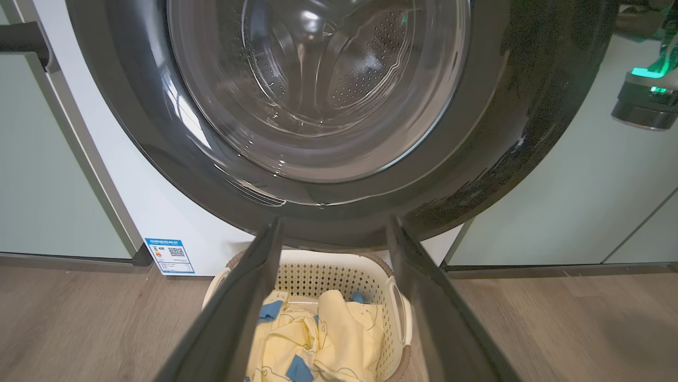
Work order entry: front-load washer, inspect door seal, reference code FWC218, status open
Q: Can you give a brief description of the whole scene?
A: A white front-loading washing machine with a dark round door stands between pale green cabinets. In front of it, on a wood-look floor, is a light-coloured basket holding yellow and blue fabric. Two dark gripper fingers reach in from the bottom of the view.
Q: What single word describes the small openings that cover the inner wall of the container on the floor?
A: Holes
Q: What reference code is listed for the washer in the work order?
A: FWC218
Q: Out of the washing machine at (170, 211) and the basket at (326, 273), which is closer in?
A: the washing machine
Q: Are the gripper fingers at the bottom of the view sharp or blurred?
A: The gripper fingers look blurred.
